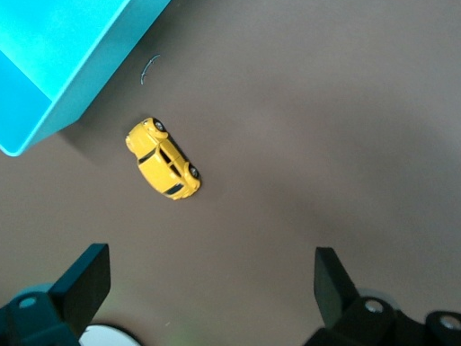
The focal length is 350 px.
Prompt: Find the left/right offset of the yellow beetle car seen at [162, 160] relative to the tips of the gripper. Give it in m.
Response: Estimate: 0.072 m to the left.

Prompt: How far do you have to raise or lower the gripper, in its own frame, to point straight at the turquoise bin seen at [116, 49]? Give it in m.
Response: Shift 0.131 m up.

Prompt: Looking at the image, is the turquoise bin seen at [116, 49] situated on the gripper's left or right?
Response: That's left.

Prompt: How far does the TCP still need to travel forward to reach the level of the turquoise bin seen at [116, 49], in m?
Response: Still 0.204 m.

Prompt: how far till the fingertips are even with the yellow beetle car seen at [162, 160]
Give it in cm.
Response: The yellow beetle car seen at [162, 160]: 23.1 cm.

